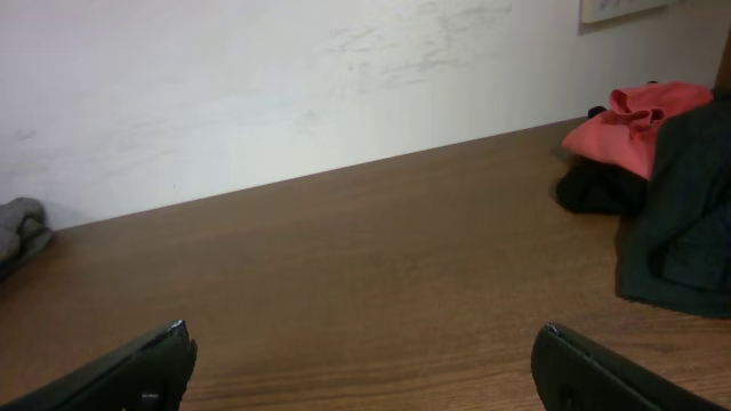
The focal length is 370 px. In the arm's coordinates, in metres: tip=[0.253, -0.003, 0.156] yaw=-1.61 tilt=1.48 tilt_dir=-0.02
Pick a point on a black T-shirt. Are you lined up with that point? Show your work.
Black T-shirt: at (685, 217)
Spot straight below the gripper: below the picture
Offset right in the picture ≈ 0.259 m
Offset up in the picture ≈ 0.215 m
Picture right, in the arm's axes = (cos(yaw), sin(yaw)) = (cos(-1.61), sin(-1.61)) = (-0.039, -0.999)
Picture up, in the arm's axes = (-sin(yaw), cos(yaw)) = (0.999, -0.039)
Move = offset right × picture right + offset up × picture up = 0.259 × (-0.039, -0.999) + 0.215 × (0.999, -0.039) = (0.205, -0.267) m
Target = tip + move = (0.253, -0.003) + (0.205, -0.267) = (0.458, -0.270) m
Distance to move = √(0.205² + (-0.267)²) = 0.337 m
Lined up (within 0.02 m)? 0.337 ≥ 0.02, so no
